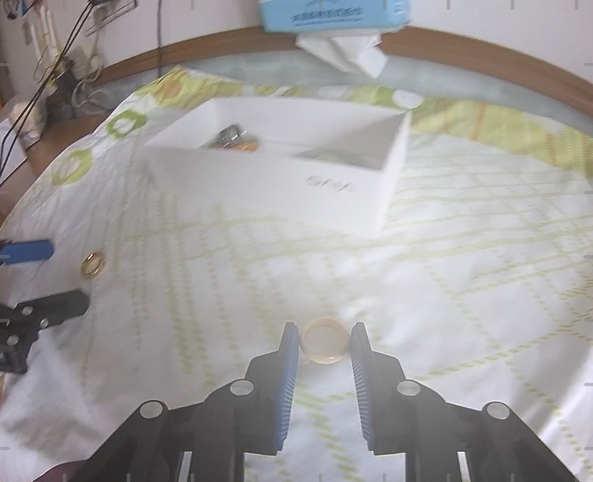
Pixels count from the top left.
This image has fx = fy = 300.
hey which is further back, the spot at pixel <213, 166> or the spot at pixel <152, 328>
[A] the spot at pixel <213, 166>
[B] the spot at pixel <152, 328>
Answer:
A
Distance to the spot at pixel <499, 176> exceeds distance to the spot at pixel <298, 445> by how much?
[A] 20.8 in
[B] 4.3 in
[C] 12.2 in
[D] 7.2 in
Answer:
B
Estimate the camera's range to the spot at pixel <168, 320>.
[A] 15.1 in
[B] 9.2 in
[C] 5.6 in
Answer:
C
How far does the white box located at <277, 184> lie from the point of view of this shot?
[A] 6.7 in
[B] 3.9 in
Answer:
A
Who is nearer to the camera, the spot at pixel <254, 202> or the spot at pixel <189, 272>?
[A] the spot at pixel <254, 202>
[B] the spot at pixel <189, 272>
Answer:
B
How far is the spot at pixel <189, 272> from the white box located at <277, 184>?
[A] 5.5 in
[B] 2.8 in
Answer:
B
